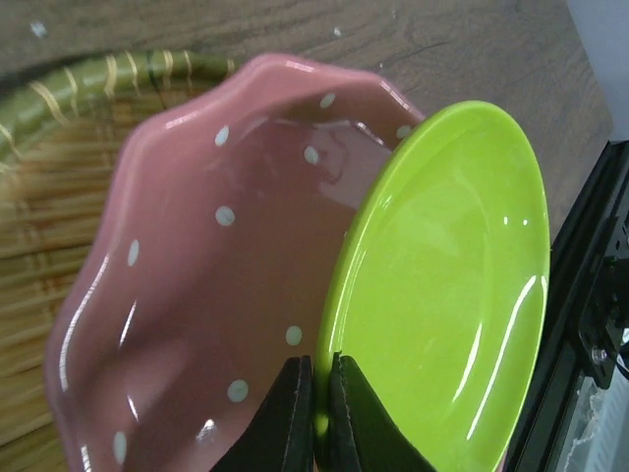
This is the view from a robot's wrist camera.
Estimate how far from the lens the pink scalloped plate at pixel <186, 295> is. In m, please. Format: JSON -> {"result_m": 0.141}
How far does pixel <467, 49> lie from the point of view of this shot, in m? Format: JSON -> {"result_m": 0.306}
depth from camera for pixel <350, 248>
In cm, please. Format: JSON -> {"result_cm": 8.4}
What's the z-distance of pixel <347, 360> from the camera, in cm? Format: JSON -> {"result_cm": 8.4}
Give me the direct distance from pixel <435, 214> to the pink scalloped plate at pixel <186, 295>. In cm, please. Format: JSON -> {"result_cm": 10.0}
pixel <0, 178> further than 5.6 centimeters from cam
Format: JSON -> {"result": true}
